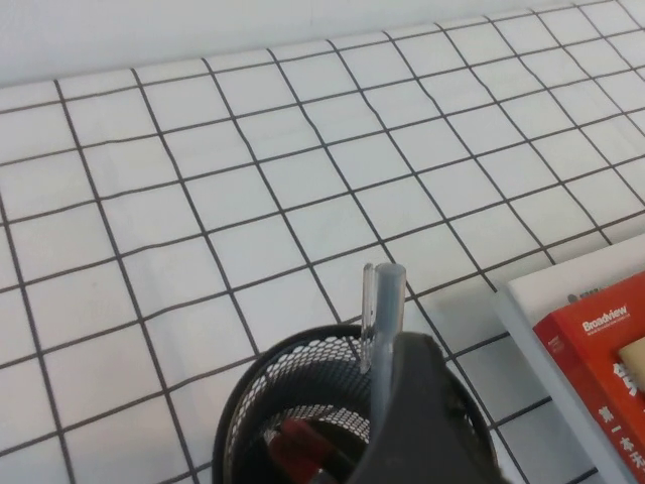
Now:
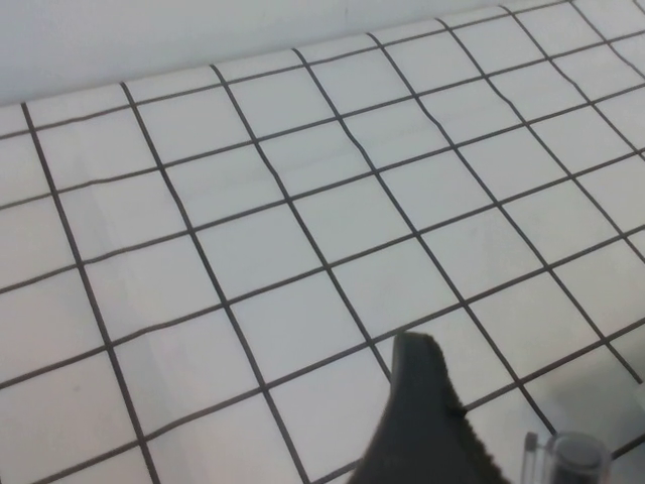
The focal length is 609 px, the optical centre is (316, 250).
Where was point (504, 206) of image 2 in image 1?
[419, 175]
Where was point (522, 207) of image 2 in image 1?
[433, 177]
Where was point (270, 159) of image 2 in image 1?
[244, 132]
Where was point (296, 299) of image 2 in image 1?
[257, 233]
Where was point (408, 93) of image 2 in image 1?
[355, 88]
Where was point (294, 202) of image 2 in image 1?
[261, 164]
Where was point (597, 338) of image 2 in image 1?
[475, 270]
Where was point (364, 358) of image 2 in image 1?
[304, 275]
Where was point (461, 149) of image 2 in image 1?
[391, 132]
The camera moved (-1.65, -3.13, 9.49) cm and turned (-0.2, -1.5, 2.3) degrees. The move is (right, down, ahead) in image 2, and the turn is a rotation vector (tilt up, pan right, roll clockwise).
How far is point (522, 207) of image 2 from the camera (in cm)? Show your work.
Match in image 1: (433, 177)
Lens distortion: small
With the camera's turn undone = (433, 177) rotated by (0.2, 1.5, -2.3) degrees = (447, 169)
Shift in x = 447 - 522 = -75 px
Pixels from centre = 447 - 316 = 131 px
Depth = (focal length * move right - pixels from centre * move ahead) / shift = (609 * (-1.65) - 131 * 9.49) / (-75) = (-1004.85 - 1243.19) / (-75) = -2248.04 / (-75) = 30.0 cm
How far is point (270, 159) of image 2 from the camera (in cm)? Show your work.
Match in image 1: (244, 132)
Lens distortion: small
With the camera's turn undone = (244, 132) rotated by (0.2, 1.5, -2.3) degrees = (255, 133)
Shift in y = 133 - 159 = -26 px
Pixels from centre = 133 - 250 = -117 px
Depth = (focal length * move down - pixels from centre * move ahead) / shift = (609 * (-3.13) - (-117) * 9.49) / (-26) = (-1906.17 - (-1110.33)) / (-26) = -795.84 / (-26) = 30.6 cm
